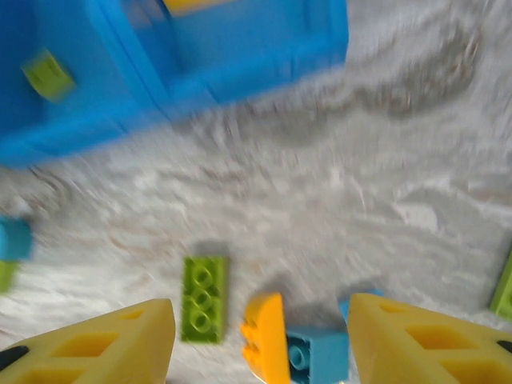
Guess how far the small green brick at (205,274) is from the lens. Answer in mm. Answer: About 242 mm.
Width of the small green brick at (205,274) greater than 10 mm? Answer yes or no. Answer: yes
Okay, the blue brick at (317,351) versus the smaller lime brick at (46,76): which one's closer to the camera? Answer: The blue brick is nearer.
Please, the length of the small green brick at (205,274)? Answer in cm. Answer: Approximately 6.2 cm.
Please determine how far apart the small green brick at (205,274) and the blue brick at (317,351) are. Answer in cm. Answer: The distance is about 9.7 cm.
